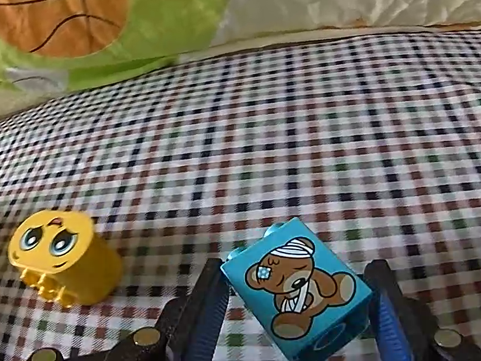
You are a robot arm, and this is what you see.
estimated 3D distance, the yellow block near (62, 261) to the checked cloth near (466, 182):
209 millimeters
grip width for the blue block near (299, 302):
30 millimeters
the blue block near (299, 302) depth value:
97 millimeters
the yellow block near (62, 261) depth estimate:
137 millimeters
